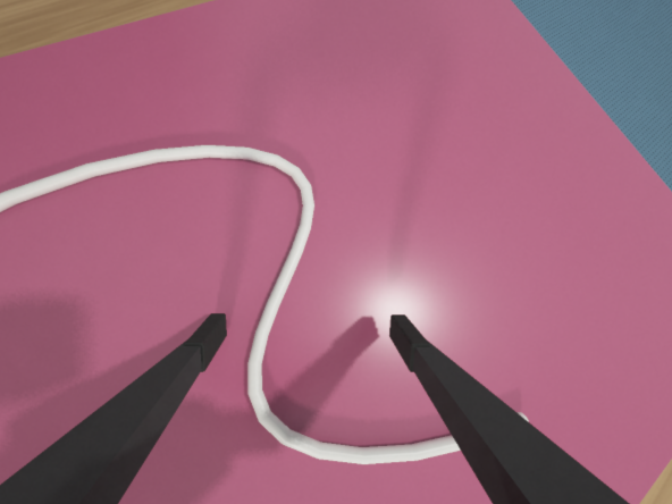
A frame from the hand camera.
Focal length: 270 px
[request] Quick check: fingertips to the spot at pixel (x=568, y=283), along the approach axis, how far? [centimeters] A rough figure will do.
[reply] 4
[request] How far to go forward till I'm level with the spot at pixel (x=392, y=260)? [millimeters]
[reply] 30
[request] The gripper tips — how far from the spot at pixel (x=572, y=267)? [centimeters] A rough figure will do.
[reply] 18
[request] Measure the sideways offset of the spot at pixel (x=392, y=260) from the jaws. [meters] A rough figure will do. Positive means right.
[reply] 0.05
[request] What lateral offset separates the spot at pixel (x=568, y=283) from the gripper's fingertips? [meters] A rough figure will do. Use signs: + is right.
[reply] 0.17
